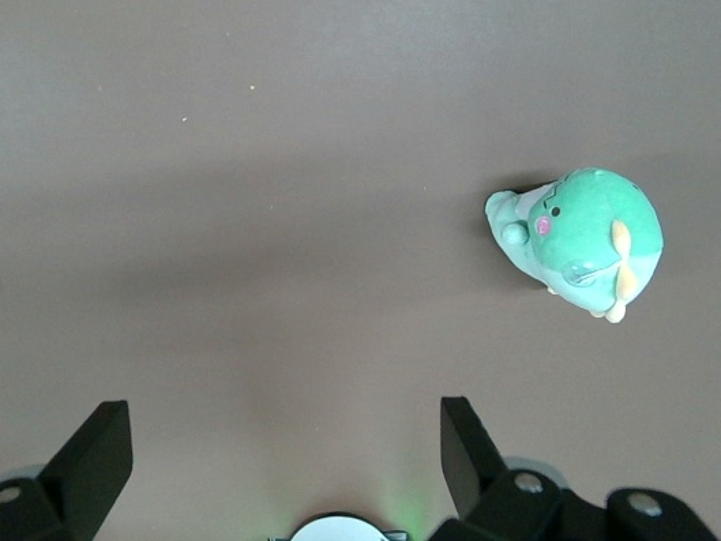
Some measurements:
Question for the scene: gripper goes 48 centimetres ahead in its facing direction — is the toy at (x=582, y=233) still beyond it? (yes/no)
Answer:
No.
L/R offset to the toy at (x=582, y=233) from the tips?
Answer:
Right 0.223 metres.
